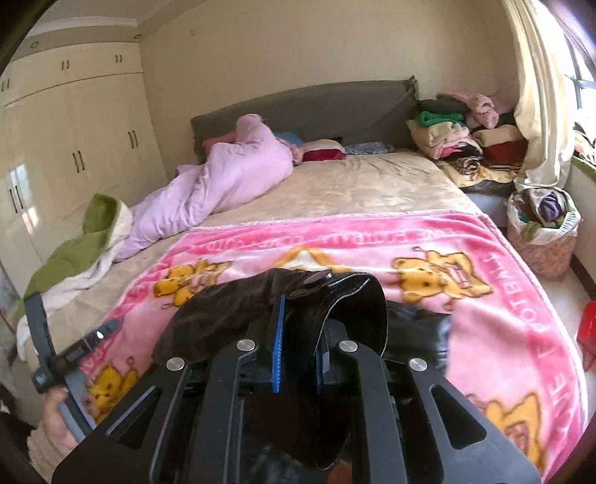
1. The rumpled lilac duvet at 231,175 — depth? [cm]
approx. 92.0cm
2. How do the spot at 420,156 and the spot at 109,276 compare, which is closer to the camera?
the spot at 109,276
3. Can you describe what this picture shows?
A wide-angle view of a bedroom shows a large bed covered in blankets, with white wardrobes on the left, piled clothes near a curtained window on the right, and black gripper parts in the foreground.
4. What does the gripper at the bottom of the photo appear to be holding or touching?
It appears to be touching a shiny black item that looks like leather.
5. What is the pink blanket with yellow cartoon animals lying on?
The pink blanket is spread over the bed.
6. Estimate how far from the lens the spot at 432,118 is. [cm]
approx. 116.5cm
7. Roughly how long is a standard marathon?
About 42 kilometres
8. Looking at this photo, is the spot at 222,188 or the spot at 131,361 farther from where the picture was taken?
the spot at 222,188
